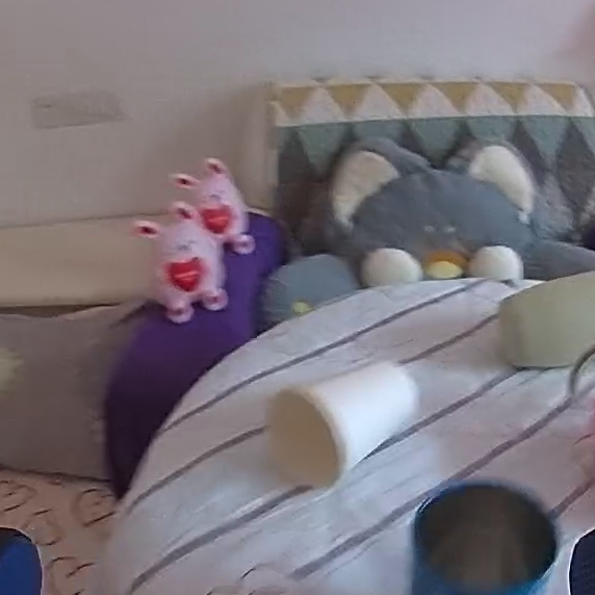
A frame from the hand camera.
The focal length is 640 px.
**Considering only the grey plush cat and the pale green mug, is the grey plush cat in the foreground or the background? Return JSON.**
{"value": "the background"}

**Looking from the camera, where would a wedge on the white cup stop it from drifting sideways into the grey plush cat, left or right? Return JSON.**
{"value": "right"}

**Sweeping the white cup away from the pale green mug means moving it which way in the image, right or left? Return JSON.**
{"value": "left"}

**Would the white cup lead if the grey plush cat and the white cup got reeled in toward the camera together? Return JSON.**
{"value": "yes"}

**If the photo were rotated a quarter turn clockwise, would the pale green mug end up nearer the bottom or top? Return JSON.**
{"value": "bottom"}

**Scanning the photo from top to bottom, which of the white cup or the grey plush cat would you reach first? Return JSON.**
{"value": "the grey plush cat"}

